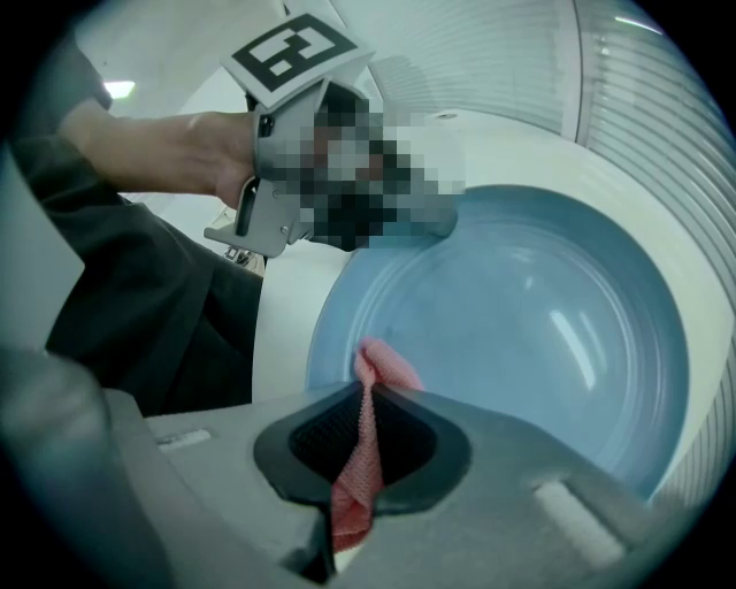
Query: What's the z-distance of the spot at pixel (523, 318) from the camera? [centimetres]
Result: 9.2 cm
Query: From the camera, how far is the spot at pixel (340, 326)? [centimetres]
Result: 12.3 cm
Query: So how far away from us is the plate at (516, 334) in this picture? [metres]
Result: 0.090 m
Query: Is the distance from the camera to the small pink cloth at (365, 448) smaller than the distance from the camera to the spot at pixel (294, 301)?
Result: yes
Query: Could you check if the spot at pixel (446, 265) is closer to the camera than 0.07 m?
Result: no
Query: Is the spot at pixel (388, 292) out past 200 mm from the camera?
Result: no
